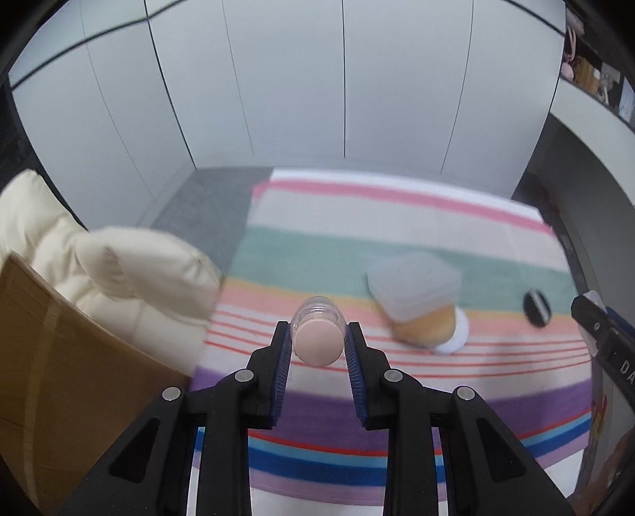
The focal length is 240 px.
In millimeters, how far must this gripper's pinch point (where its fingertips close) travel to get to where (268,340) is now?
126

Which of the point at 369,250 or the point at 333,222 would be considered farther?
the point at 333,222

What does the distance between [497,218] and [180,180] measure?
1.43m

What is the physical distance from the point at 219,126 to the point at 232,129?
80mm

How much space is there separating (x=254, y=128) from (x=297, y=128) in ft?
0.69

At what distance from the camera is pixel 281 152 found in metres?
1.10

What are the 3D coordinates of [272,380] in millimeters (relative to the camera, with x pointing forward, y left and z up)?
(77, 15, -38)

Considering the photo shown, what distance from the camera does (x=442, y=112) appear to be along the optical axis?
2.411 feet

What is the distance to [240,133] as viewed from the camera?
1036 millimetres

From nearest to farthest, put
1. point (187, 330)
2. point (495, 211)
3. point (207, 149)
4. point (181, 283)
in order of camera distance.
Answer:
1. point (181, 283)
2. point (187, 330)
3. point (495, 211)
4. point (207, 149)

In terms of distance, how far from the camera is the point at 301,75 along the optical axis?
0.75 meters

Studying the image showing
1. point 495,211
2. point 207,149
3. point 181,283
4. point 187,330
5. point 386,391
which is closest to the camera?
point 386,391

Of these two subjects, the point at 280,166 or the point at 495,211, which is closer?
the point at 495,211

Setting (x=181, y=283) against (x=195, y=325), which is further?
(x=195, y=325)

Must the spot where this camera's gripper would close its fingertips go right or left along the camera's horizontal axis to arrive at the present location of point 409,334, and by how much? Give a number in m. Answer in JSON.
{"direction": "right", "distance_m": 0.086}

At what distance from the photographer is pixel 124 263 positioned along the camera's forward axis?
0.25 metres

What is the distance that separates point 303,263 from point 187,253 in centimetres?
13.7

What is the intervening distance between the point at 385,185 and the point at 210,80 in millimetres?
1024

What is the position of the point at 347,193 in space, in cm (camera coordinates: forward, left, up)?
(35.9, -4.8, 11.6)

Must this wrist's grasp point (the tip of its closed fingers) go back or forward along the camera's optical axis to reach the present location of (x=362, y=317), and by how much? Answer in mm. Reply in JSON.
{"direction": "forward", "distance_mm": 120}

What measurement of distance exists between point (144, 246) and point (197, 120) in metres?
1.13

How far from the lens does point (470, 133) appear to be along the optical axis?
0.76 m

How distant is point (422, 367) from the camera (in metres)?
0.22

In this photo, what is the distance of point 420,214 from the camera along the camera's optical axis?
33.1cm

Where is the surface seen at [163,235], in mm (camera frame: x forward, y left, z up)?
(245, 179, 40)

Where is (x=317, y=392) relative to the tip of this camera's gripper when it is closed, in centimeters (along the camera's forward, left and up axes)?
(8.0, -0.2, -8.2)

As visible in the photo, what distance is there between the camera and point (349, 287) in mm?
271
